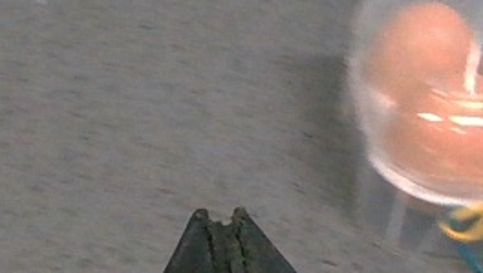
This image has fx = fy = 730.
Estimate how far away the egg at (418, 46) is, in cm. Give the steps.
Real size ≈ 4.4 cm
Endpoints: (368, 69), (468, 24)
Size in pixels = √((468 − 368)² + (69 − 24)²) = 110 px
Distance from the camera = focal length × real size / size in pixels = 730 × 4.4 / 110 = 29.2 cm
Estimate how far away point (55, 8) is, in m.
0.40
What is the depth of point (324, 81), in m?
0.35
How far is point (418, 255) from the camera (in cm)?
26.4
